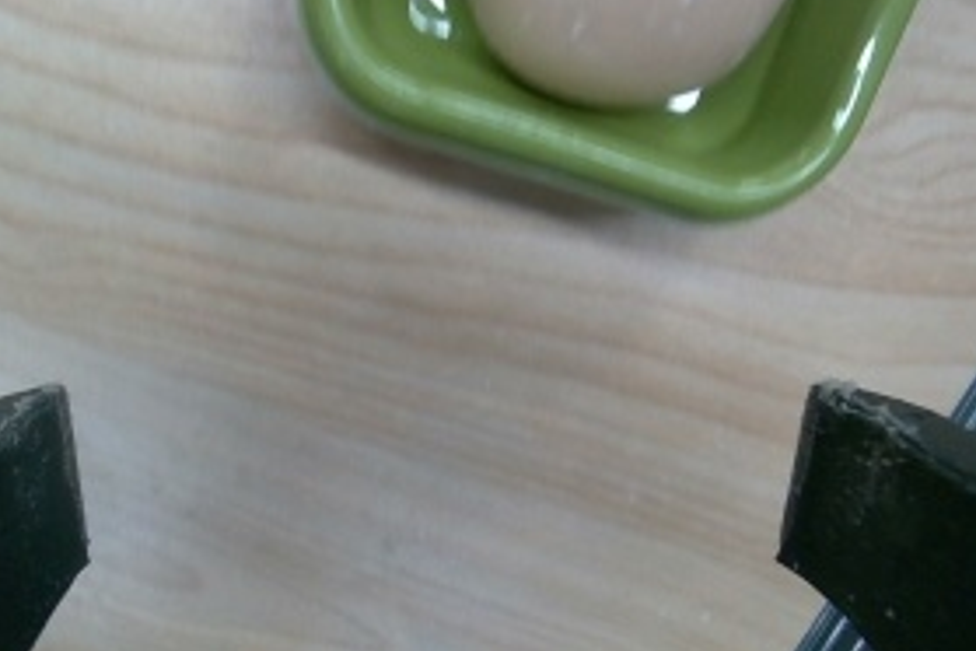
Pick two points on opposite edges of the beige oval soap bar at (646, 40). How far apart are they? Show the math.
True span: about 4.3 cm
Endpoints: (488, 40), (757, 40)
Span in pixels = 757 - 488 = 269 px
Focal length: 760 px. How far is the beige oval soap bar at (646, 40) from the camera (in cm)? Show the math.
Distance = focal length * true span / span in pixels = 760 * 4.3 / 269 = 12.1 cm
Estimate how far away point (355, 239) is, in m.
0.160
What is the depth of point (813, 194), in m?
0.162
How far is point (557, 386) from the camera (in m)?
0.172
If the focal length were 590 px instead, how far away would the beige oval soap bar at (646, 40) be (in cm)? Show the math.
Distance = focal length * true span / span in pixels = 590 * 4.3 / 269 = 9.4 cm
